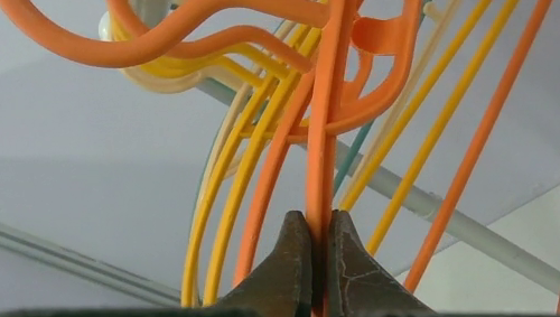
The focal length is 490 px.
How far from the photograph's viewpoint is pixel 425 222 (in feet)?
2.407

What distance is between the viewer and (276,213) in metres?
0.786

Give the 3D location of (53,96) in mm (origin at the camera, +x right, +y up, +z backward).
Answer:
(-298, 81, -673)

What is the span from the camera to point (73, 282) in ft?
3.122

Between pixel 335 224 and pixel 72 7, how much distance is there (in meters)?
0.532

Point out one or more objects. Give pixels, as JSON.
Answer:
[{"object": "orange hanger", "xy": [319, 152]}]

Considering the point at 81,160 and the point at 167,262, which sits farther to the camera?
the point at 167,262

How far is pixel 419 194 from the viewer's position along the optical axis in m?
0.423

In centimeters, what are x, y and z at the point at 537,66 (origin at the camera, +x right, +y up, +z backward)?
(28.5, 10.2, -51.0)

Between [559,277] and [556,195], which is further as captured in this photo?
[556,195]

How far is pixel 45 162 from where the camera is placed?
77.9cm

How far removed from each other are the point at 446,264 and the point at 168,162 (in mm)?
457

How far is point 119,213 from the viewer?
2.789 feet

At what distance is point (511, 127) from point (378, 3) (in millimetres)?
233

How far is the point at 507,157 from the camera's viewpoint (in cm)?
61.0

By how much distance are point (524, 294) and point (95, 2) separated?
0.619 m

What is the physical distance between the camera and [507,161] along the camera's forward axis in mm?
614

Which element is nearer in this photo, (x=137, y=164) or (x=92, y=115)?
(x=92, y=115)
